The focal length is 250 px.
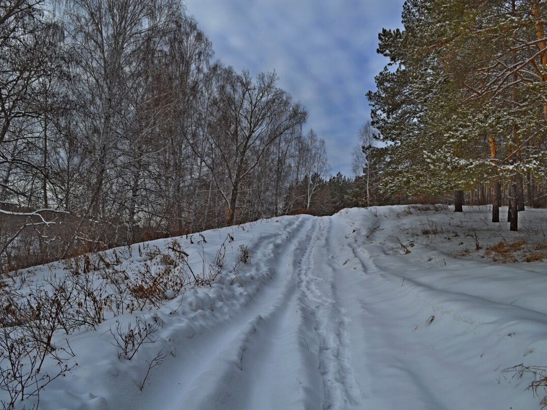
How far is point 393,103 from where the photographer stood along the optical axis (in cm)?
1278

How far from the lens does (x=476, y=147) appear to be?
36.0 feet

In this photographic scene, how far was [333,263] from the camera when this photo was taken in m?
7.65

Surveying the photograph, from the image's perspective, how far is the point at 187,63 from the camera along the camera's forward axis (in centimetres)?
1450

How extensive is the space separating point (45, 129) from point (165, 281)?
7.92 metres

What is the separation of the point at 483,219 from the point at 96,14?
19.3 metres

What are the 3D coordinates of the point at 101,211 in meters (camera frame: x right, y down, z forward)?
(-6.34, 0.26, 9.19)

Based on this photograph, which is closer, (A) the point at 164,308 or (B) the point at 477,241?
(A) the point at 164,308

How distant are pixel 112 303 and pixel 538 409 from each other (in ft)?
15.3

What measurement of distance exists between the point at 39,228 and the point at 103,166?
286cm

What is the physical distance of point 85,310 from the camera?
9.68 feet

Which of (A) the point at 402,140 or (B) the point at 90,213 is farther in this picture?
(A) the point at 402,140

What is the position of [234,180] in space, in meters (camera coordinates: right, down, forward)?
(-2.54, -1.54, 16.11)

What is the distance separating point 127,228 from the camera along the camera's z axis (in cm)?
1012

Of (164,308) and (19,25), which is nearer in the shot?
(164,308)

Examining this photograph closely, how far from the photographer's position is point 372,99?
1519 cm

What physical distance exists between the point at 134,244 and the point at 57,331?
241 inches

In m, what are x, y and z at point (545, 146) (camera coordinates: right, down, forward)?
(8.88, -1.91, 8.46)

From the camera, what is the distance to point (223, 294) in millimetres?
4244

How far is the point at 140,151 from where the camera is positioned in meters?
9.44

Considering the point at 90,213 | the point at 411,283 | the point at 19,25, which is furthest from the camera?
the point at 90,213

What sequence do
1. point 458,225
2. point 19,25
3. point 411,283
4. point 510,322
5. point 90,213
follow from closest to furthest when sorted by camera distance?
1. point 510,322
2. point 411,283
3. point 19,25
4. point 90,213
5. point 458,225

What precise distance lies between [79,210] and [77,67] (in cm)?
544
